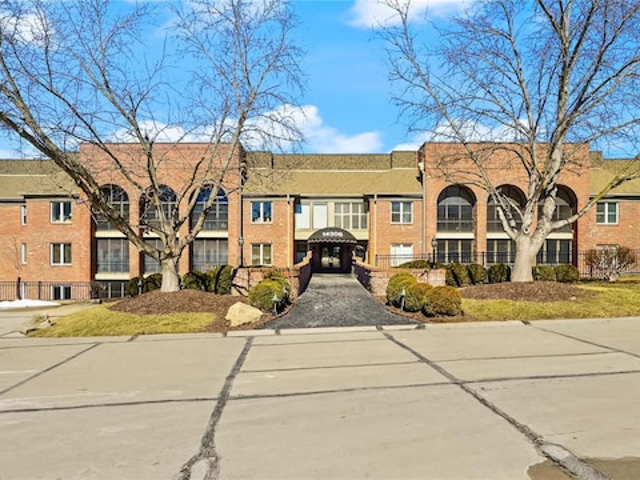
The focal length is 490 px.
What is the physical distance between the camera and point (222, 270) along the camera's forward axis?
22.1 meters

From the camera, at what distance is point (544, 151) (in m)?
23.5

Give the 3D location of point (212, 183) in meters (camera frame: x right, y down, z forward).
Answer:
(-3.69, -1.96, 17.27)

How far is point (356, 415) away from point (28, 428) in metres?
3.39

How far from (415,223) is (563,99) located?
18686 mm

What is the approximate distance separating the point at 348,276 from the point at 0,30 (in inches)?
919

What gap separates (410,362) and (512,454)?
3.78 meters

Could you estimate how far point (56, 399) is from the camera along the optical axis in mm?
6358

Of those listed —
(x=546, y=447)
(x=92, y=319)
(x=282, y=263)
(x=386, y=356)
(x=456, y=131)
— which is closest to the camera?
(x=546, y=447)

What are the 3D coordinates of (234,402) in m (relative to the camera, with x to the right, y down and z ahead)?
(-1.02, 1.93, 5.94)

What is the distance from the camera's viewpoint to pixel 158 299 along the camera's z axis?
49.3 feet

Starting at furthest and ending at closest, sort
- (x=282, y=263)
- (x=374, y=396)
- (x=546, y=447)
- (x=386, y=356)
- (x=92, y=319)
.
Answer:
(x=282, y=263) > (x=92, y=319) > (x=386, y=356) > (x=374, y=396) > (x=546, y=447)

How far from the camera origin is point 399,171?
38737mm

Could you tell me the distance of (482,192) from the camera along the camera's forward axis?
34229 millimetres

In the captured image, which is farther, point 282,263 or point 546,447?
point 282,263

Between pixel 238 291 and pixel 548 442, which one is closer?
pixel 548 442

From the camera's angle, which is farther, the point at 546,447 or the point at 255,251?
the point at 255,251

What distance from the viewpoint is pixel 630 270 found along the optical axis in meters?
30.5

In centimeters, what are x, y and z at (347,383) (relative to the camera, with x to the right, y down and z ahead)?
(37, 192, 659)

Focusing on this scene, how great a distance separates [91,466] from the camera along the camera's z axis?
13.8 feet

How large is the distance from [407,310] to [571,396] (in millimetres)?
9196

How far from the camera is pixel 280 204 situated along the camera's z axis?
3430 cm

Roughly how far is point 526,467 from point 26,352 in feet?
31.6
